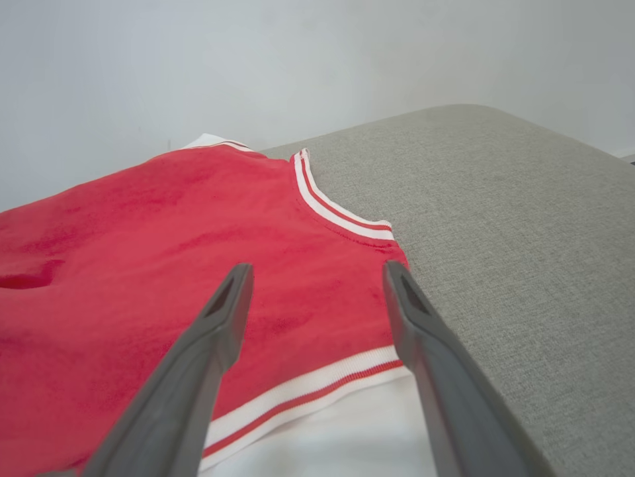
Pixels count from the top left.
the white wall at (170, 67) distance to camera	50.4 cm
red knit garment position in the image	(103, 265)
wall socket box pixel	Wall socket box not visible
